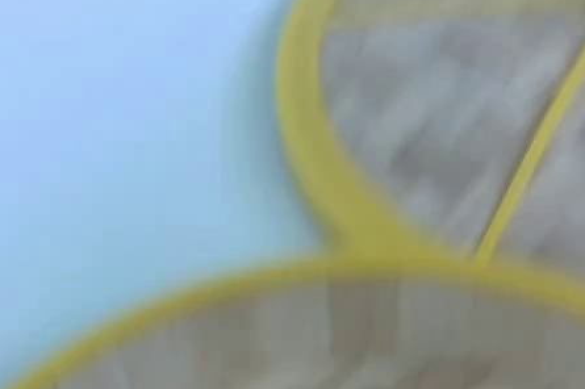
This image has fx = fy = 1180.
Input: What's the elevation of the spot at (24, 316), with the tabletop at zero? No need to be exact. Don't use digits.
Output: zero centimetres
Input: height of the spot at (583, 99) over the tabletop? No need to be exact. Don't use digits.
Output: three centimetres
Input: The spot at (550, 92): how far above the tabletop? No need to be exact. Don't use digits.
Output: three centimetres
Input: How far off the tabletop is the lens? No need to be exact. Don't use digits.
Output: twenty-nine centimetres
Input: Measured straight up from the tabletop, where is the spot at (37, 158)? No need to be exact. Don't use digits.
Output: zero centimetres
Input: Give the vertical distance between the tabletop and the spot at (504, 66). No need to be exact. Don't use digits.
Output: three centimetres
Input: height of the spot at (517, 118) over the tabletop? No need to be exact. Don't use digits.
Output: three centimetres
